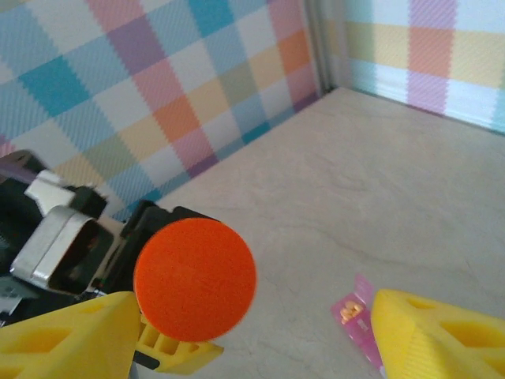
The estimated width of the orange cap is 0.047m.
